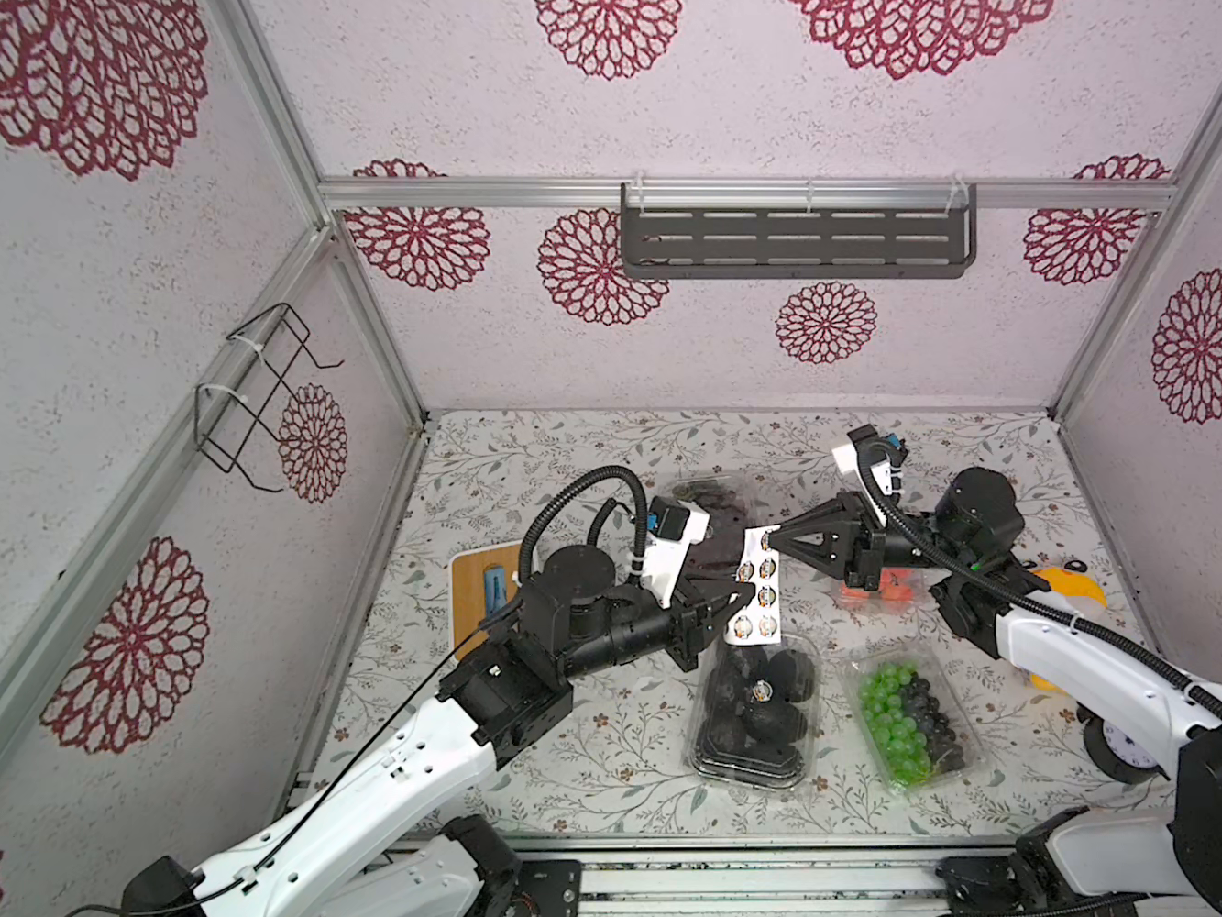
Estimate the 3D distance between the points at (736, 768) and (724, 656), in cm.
15.1
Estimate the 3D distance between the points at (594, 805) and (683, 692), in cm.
17.4
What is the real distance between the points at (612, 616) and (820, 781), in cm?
41.2
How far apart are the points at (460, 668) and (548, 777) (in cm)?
37.7
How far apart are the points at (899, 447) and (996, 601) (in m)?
0.162
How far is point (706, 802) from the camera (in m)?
0.822
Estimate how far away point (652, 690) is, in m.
0.914
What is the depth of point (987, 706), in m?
0.898
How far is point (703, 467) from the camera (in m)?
1.155
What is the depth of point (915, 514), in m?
0.666
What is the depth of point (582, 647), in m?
0.571
